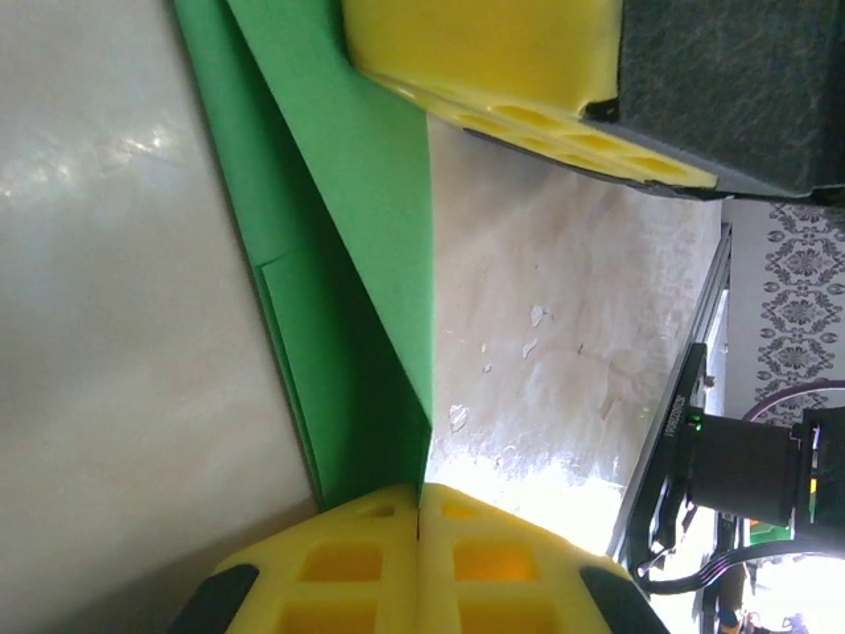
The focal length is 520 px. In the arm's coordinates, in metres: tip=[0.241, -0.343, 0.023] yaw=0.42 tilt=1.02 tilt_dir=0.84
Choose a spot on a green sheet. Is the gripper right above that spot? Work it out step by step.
Green sheet: at (324, 152)
Where the gripper would land: (378, 498)
Error right in the picture ~ -0.020 m
Error up in the picture ~ 0.059 m
Picture right, in the arm's axes = (cos(yaw), sin(yaw)) = (cos(0.42), sin(0.42)) = (0.913, 0.408)
Picture up, in the arm's axes = (-sin(yaw), cos(yaw)) = (-0.408, 0.913)
Move = error right * picture right + error up * picture up = -0.020 * (0.913, 0.408) + 0.059 * (-0.408, 0.913) = (-0.042, 0.046) m
Goal = tip + move = (0.241, -0.343) + (-0.042, 0.046) = (0.199, -0.297) m
Distance to move = sqrt((-0.042)**2 + 0.046**2) = 0.062 m
Lined up (within 0.02 m)? 0.062 >= 0.02, so no
